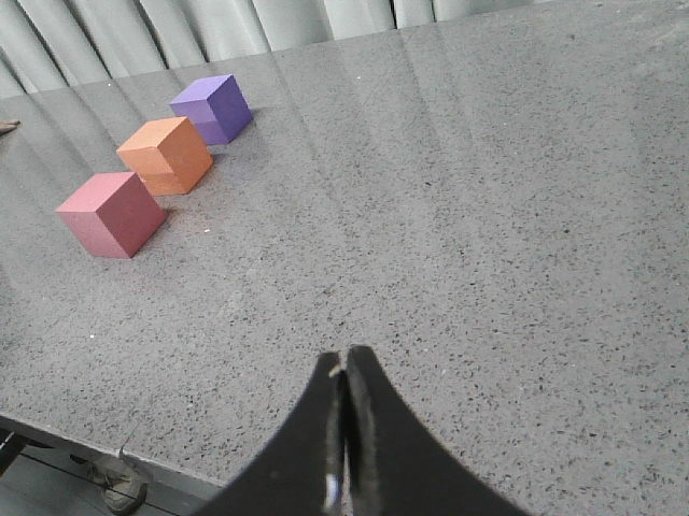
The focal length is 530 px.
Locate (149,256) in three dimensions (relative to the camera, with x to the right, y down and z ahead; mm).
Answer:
(-193, 9, 511)

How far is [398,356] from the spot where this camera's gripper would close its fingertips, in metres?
0.200

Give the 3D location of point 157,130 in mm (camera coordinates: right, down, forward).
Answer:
(-207, -126, 574)

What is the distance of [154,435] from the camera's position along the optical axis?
0.334 m

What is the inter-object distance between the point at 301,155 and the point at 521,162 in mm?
236

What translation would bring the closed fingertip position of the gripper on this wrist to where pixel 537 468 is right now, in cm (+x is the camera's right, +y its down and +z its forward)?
(8.4, 6.7, 12.0)

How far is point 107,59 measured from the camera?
105.9 cm

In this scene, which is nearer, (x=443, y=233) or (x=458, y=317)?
(x=458, y=317)

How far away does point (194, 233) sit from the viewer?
1.678ft

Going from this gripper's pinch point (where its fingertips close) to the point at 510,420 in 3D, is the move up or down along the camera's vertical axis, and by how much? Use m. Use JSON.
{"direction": "down", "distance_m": 0.053}

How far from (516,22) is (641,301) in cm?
43.4

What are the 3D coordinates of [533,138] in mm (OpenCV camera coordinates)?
(148, -87, 425)

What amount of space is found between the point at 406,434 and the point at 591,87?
449 mm

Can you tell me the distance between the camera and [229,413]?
0.326 m

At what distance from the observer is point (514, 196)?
38.2cm

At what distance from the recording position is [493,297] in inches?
12.57

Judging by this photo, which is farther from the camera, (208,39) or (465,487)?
(208,39)

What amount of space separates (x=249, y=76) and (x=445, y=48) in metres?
0.335

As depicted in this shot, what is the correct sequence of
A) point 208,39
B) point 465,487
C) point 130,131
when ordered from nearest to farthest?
1. point 465,487
2. point 130,131
3. point 208,39

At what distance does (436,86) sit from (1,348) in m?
0.492

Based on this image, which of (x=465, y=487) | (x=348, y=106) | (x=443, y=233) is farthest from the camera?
(x=348, y=106)

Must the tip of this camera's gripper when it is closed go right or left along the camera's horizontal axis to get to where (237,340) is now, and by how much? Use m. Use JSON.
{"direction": "left", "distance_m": 0.080}

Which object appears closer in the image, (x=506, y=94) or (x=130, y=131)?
(x=506, y=94)

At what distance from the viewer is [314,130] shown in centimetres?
58.7

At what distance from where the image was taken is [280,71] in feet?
2.573

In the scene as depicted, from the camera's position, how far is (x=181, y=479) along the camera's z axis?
0.308 m

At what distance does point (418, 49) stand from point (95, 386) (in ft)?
1.675
